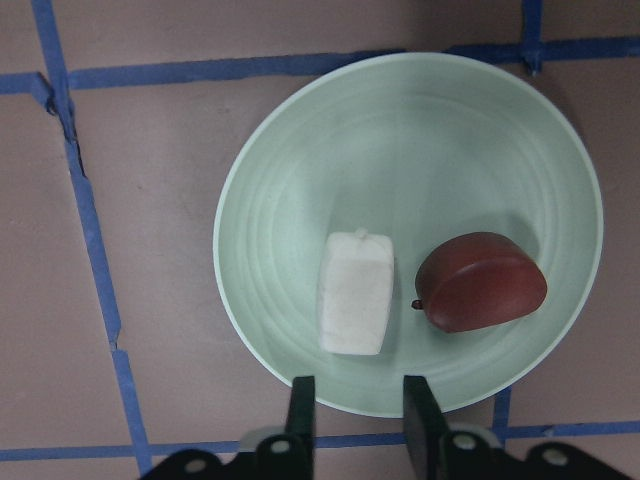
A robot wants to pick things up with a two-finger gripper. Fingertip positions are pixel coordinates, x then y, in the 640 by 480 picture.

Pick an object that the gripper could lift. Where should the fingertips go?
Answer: [[439, 202], [462, 341]]

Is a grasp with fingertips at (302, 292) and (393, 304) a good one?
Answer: Yes

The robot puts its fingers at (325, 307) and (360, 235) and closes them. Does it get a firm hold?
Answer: No

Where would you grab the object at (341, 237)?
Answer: [[298, 275], [405, 278]]

